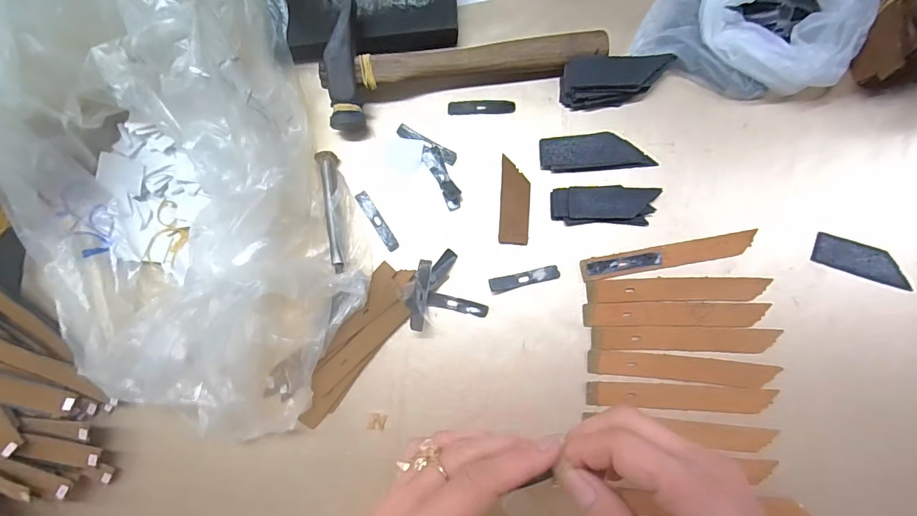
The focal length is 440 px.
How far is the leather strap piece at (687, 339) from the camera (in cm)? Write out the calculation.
Edges: (591, 336), (776, 341)
Real size ≈ 13.0 cm
Size in pixels = sqrt((776 - 591)^2 + (341 - 336)^2) = 185 px
Distance from the camera = focal length * real size / size in pixels = 440 * 13.0 / 185 = 30.9 cm
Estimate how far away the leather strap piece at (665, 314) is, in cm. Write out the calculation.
Edges: (582, 314), (764, 314)
Real size ≈ 13.0 cm
Size in pixels = 764 - 582 = 182 px
Distance from the camera = focal length * real size / size in pixels = 440 * 13.0 / 182 = 31.4 cm
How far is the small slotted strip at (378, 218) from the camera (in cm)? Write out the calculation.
Edges: (359, 193), (395, 249)
Real size ≈ 5.3 cm
Size in pixels = sqrt((395 - 359)^2 + (249 - 193)^2) = 67 px
Distance from the camera = focal length * real size / size in pixels = 440 * 5.3 / 67 = 34.8 cm
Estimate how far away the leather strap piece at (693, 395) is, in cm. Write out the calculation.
Edges: (585, 391), (772, 402)
Real size ≈ 13.0 cm
Size in pixels = sqrt((772 - 585)^2 + (402 - 391)^2) = 187 px
Distance from the camera = focal length * real size / size in pixels = 440 * 13.0 / 187 = 30.6 cm
